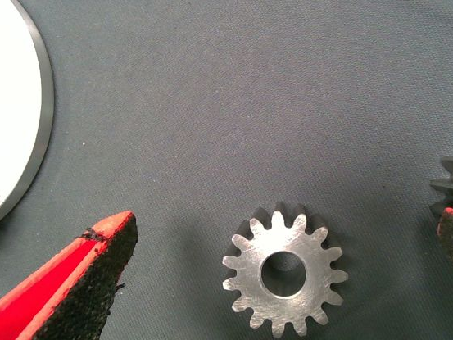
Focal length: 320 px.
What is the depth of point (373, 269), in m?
0.128
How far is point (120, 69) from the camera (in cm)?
14.0
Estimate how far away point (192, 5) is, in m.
0.139
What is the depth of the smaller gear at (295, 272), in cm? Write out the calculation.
Real size: about 3.7 cm
Edges: (235, 275), (344, 271)
Apparent size = sqrt((344 - 235)^2 + (275 - 271)^2) = 109 px
Depth = focal length * real size / apparent size = 320 * 3.7 / 109 = 10.9 cm
